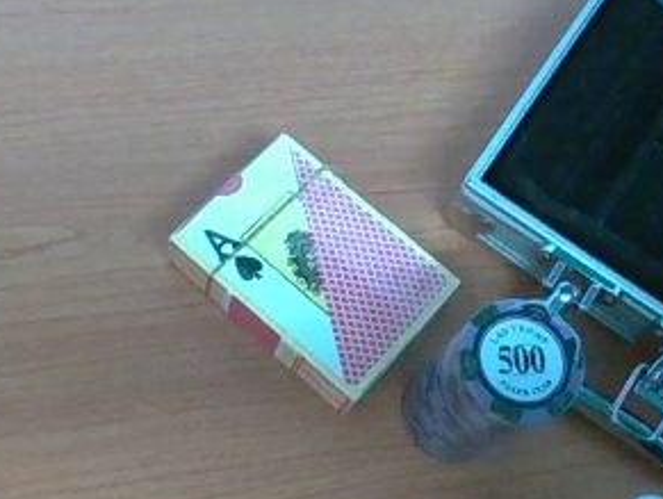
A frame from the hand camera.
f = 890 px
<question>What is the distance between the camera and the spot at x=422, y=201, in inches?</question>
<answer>14.8 in or so.</answer>
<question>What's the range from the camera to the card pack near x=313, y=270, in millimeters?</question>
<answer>It's about 331 mm away.</answer>
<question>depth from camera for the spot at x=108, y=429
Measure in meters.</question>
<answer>The depth is 0.313 m.</answer>
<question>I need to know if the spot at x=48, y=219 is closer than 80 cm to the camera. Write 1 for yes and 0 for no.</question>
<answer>1</answer>
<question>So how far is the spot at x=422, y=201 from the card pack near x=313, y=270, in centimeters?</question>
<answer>Estimated: 6.8 cm.</answer>
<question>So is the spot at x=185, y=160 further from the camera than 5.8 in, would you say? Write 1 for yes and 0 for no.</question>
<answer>1</answer>
